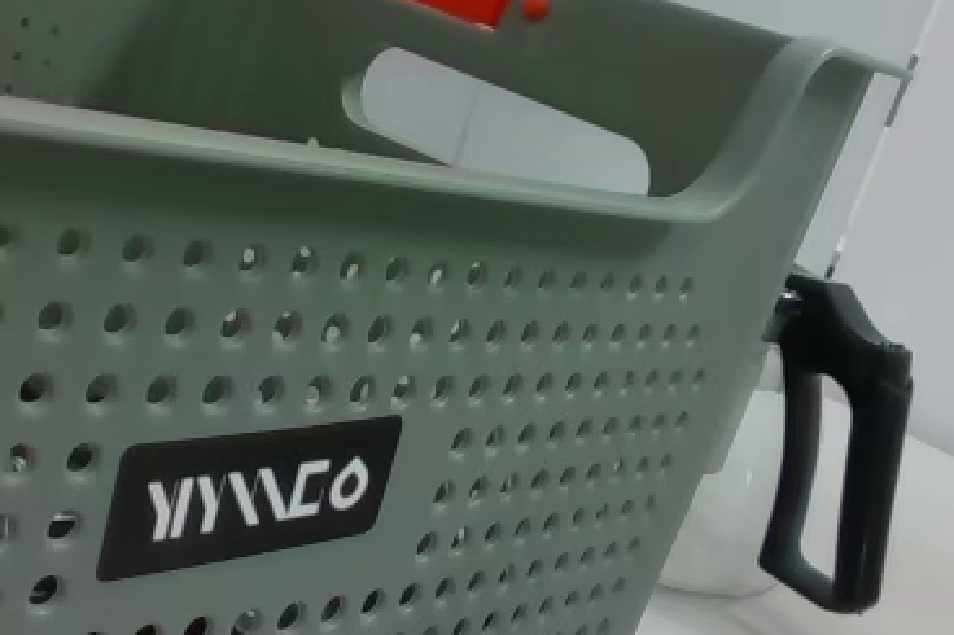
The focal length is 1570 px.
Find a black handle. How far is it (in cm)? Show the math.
Pixel: (828, 335)
Opposite edges: (827, 609), (848, 289)
Size in pixels = √((848 − 827)² + (609 − 289)²) = 321 px
Actual size ≈ 10.8 cm
Depth = focal length × actual size / size in pixels = 1570 × 10.8 / 321 = 52.8 cm
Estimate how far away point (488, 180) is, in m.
0.249
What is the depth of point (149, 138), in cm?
19.6
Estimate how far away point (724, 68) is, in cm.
39.3
